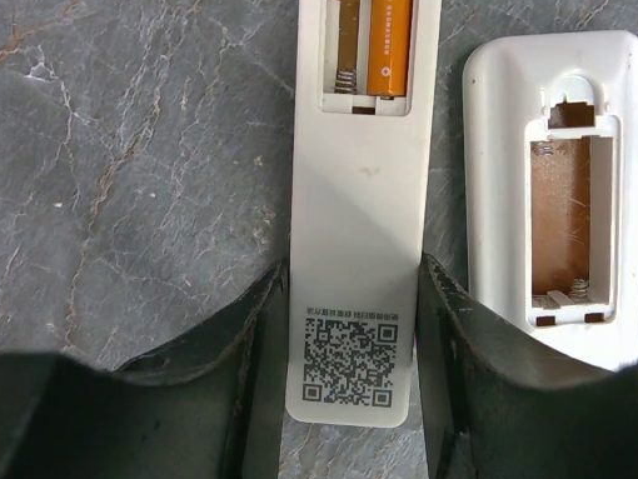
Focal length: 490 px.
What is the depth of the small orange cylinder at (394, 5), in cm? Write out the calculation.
Physical span ≈ 1.0 cm
Edges: (372, 4), (412, 6)
Apparent span = sqrt((412 - 372)^2 + (6 - 4)^2) = 40 px
Distance from the camera = focal length * physical span / apparent span = 490 * 1.0 / 40 = 12.2 cm
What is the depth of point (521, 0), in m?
0.140
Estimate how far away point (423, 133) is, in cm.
12.8
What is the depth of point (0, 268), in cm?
15.1
